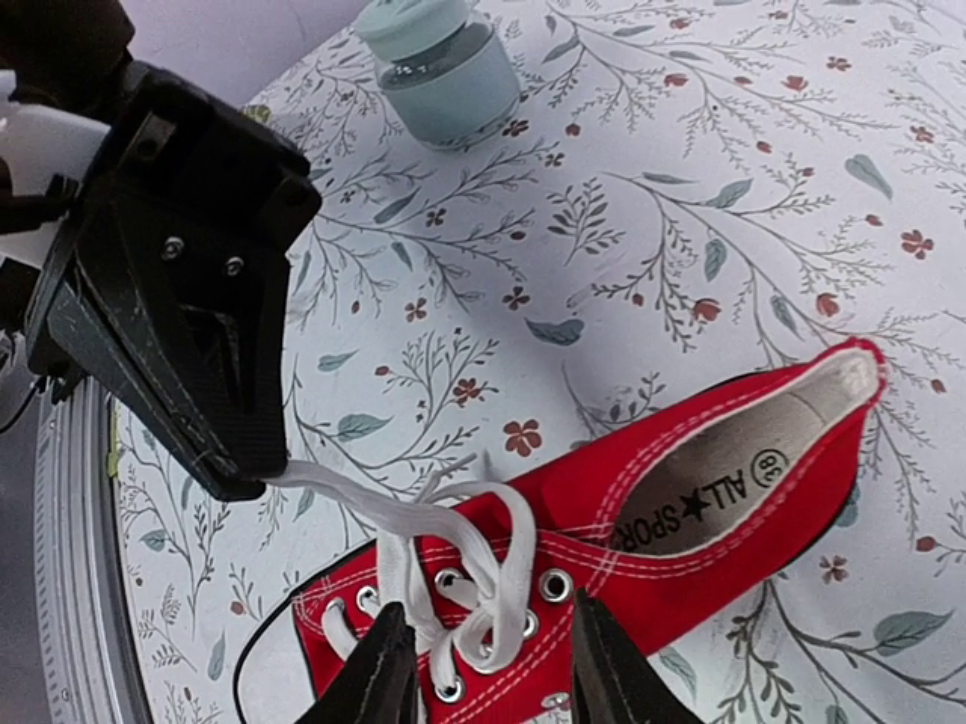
- If the pale teal jar and the red shoe got mixed up and traded places, where would the pale teal jar sit relative to the red shoe afterward, left or right?
= right
- Suppose a robot must pull the red shoe, not push it, so it lines up with the image centre. Which side of the red shoe should the gripper hold, right or left?
= left
- If both were identical tools, which would look larger to this wrist camera, the red shoe or the pale teal jar?
= the red shoe
- A robot ignoring depth compares the image sizes of the red shoe and the pale teal jar. Would it underestimate or overestimate the true size of the pale teal jar relative to the red shoe?
= underestimate
